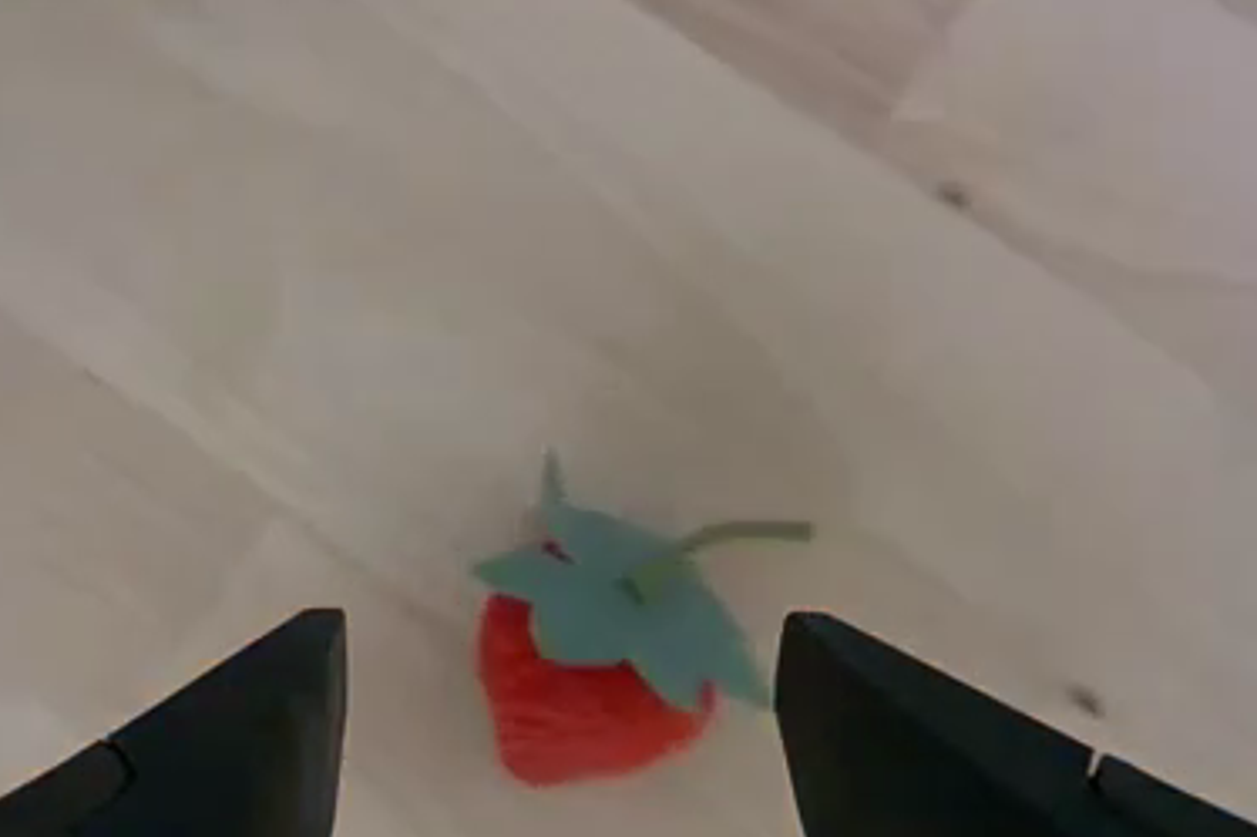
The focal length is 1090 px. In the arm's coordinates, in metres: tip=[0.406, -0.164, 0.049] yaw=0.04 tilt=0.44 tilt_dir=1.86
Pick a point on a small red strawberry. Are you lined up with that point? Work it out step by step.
Small red strawberry: pixel (613, 643)
Going straight down, the gripper lands at: (578, 632)
Offset right in the image ≈ 0.004 m
Offset up in the image ≈ -0.002 m
Image right, in the arm's axes = (cos(yaw), sin(yaw)) = (cos(0.04), sin(0.04)) = (0.999, 0.040)
Image up, in the arm's axes = (-sin(yaw), cos(yaw)) = (-0.040, 0.999)
Move = offset right × image right + offset up × image up = 0.004 × (0.999, 0.040) + (-0.002) × (-0.040, 0.999) = (0.004, -0.002) m
New position = tip + move = (0.406, -0.164) + (0.004, -0.002) = (0.410, -0.166) m
Length of the move = √(0.004² + (-0.002)²) = 0.004 m
Lined up (within 0.02 m)? 0.004 < 0.02, so yes
